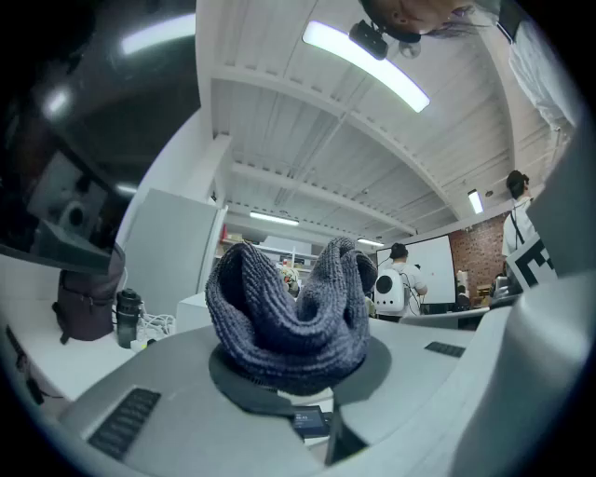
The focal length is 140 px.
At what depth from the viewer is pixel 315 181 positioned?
8.511 ft

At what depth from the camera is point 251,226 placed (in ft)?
13.06

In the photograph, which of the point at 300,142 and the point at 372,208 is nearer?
the point at 300,142

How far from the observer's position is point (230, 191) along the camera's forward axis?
309.4 cm

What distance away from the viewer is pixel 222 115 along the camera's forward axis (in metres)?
1.37

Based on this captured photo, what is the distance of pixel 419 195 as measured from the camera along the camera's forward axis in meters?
2.41

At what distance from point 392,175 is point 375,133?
112.0cm

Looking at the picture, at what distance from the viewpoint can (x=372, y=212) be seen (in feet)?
10.53

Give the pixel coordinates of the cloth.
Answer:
(291, 318)

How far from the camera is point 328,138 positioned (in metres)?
1.47

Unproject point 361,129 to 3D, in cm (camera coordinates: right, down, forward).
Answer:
(76.5, -124.3, 131.9)

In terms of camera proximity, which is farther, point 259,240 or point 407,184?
point 259,240

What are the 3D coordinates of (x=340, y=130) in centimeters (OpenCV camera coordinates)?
(58.1, -139.0, 154.8)

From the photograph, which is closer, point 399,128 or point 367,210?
point 399,128

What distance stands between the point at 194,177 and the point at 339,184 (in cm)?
241.0

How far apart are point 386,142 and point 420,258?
1.68 meters

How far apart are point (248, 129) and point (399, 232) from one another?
5.21m

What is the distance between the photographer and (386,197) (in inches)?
108.19
